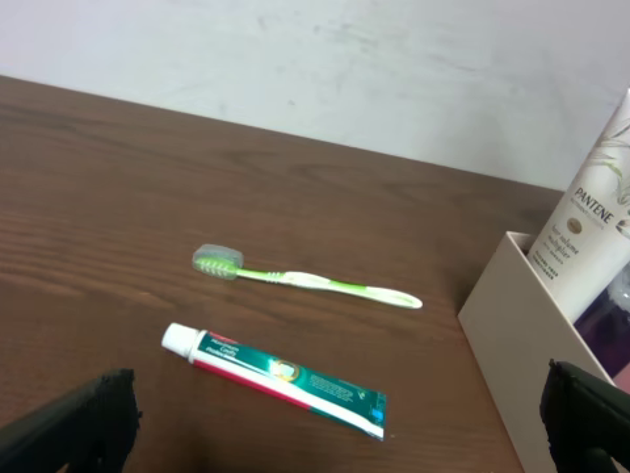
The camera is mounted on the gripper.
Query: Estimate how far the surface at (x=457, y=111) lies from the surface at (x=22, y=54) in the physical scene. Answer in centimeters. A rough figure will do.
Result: About 55 centimeters, straight-line.
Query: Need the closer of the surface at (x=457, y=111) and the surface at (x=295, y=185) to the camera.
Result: The surface at (x=295, y=185).
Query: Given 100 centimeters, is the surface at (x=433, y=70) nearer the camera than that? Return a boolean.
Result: true
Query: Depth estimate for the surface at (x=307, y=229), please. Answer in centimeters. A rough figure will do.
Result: It's 42 centimeters away.
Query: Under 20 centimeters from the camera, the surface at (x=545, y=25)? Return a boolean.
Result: false
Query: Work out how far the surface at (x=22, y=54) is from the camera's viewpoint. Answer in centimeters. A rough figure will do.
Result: The camera is 53 centimeters from the surface at (x=22, y=54).
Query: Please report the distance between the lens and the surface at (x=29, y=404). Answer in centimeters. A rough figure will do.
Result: 23 centimeters.
